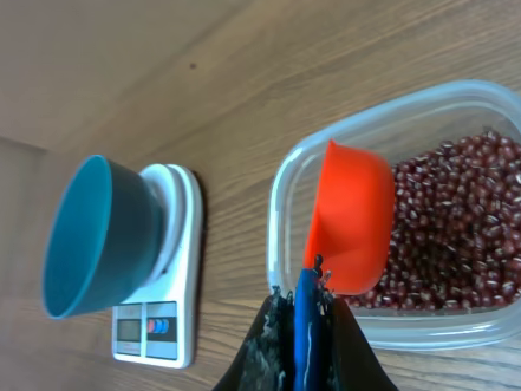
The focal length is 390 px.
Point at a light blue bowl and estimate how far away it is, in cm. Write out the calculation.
Location: (104, 239)
Edges: (85, 312), (125, 168)
Span in pixels = √((125 - 85)² + (312 - 168)²) = 149 px
Real span ≈ 13.8 cm
Depth = focal length × real span / span in pixels = 390 × 13.8 / 149 = 36.1 cm
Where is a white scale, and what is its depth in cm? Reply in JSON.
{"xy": [154, 315], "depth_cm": 40.5}
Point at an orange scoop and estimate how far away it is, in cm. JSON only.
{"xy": [351, 220], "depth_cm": 13.5}
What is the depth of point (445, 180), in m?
0.22
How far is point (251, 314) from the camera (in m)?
0.34
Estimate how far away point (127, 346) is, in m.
0.43
